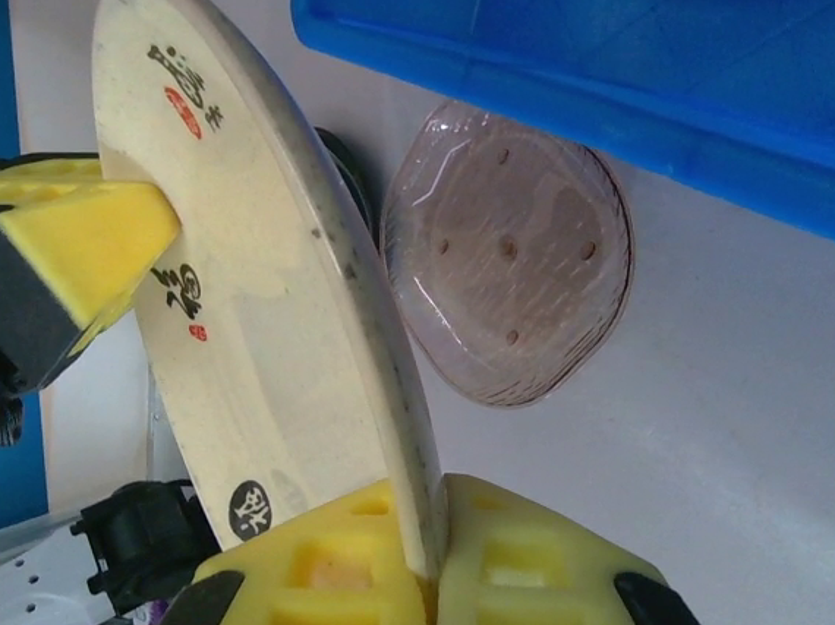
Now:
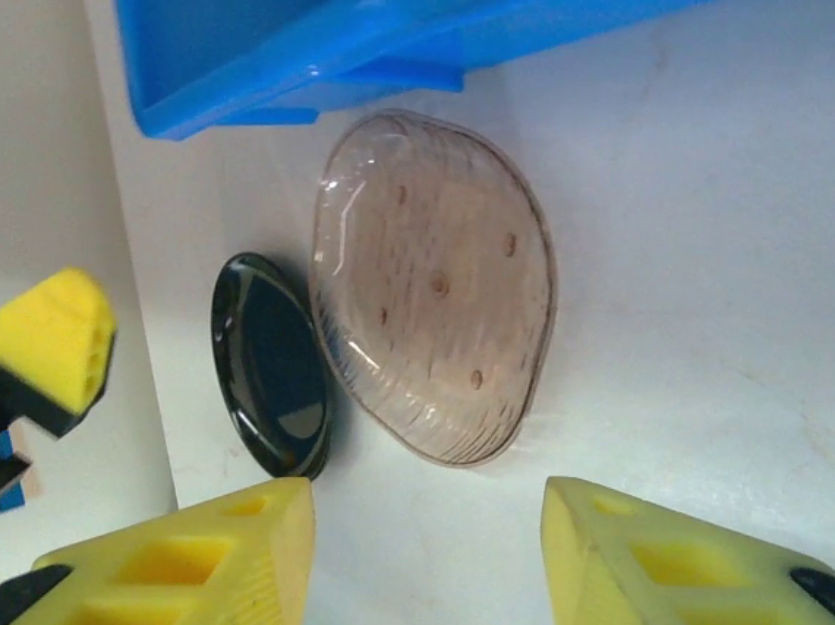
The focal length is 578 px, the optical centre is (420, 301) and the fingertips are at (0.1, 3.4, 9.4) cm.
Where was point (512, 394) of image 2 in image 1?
[542, 364]
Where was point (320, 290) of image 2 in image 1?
[394, 204]
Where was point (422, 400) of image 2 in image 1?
[454, 331]
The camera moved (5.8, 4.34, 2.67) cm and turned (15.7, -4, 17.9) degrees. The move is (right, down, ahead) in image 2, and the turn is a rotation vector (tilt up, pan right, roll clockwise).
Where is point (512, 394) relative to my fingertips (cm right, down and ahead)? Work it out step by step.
In image 1: (542, 364)
Lens distortion: small
With the camera's turn undone = (542, 364) rotated by (-15.7, 4, -17.9) degrees = (634, 482)
Disparity in x = 634 − 512 = 122 px
Pixels from centre = 634 − 420 = 214 px
Depth = (focal length × move right − pixels from centre × move ahead) / disparity = (578 × 5.8 − 214 × 2.67) / 122 = (3352.4 − 571.38) / 122 = 2781.02 / 122 = 22.8 cm
Right of the camera = (x − centre x) × depth / focal length = (512 − 420) × 22.8 / 578 = 3.6 cm
Down from the camera = (y − centre y) × depth / focal length = (394 − 301) × 22.8 / 578 = 3.7 cm
From the fingertips = (right, down, depth) − fingertips = (3.6, 3.7, 22.8) − (0.1, 3.4, 9.4) = (3.5, 0.3, 13.4) cm
Would closing now pinch that exact spot? no
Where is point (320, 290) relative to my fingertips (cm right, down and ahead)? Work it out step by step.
In image 1: (394, 204)
Lens distortion: small
With the camera's turn undone = (394, 204) rotated by (-15.7, 4, -17.9) degrees = (430, 367)
Disparity in x = 430 − 320 = 110 px
Pixels from centre = 430 − 420 = 10 px
Depth = (focal length × move right − pixels from centre × move ahead) / disparity = (578 × 5.8 − 10 × 2.67) / 110 = (3352.4 − 26.7) / 110 = 3325.7 / 110 = 30.2 cm
Right of the camera = (x − centre x) × depth / focal length = (320 − 420) × 30.2 / 578 = -5.2 cm
Down from the camera = (y − centre y) × depth / focal length = (290 − 301) × 30.2 / 578 = -0.6 cm
From the fingertips = (right, down, depth) − fingertips = (-5.2, -0.6, 30.2) − (0.1, 3.4, 9.4) = (-5.3, -4.0, 20.8) cm
Would closing now pinch that exact spot? no
